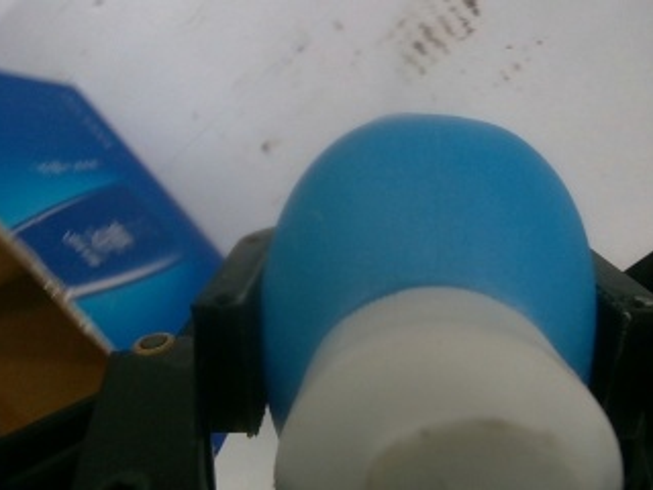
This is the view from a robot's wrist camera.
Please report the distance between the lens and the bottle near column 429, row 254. About 0.069 m.
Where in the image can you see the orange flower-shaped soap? I can't find the orange flower-shaped soap in this picture.
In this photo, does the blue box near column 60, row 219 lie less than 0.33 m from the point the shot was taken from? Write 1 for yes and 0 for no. 1
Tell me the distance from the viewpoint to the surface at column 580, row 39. Roughly 0.301 m.
